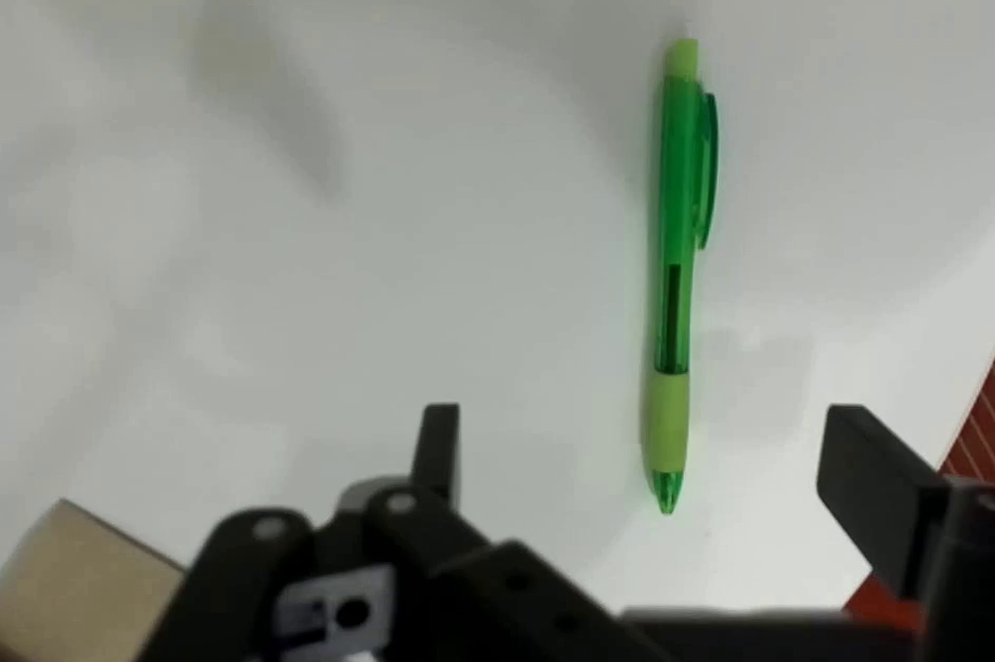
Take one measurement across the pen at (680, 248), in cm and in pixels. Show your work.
Real size ≈ 14.0 cm
Edges: (669, 514), (690, 39)
Size in pixels = √((690 - 669)² + (514 - 39)²) = 475 px
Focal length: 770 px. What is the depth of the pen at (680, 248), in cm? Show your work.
Depth = focal length · real size / size in pixels = 770 · 14.0 / 475 = 22.7 cm
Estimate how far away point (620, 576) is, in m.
0.259
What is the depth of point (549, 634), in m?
0.084
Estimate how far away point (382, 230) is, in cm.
21.6
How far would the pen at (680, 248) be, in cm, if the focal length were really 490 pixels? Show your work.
Depth = focal length · real size / size in pixels = 490 · 14.0 / 475 = 14.4 cm
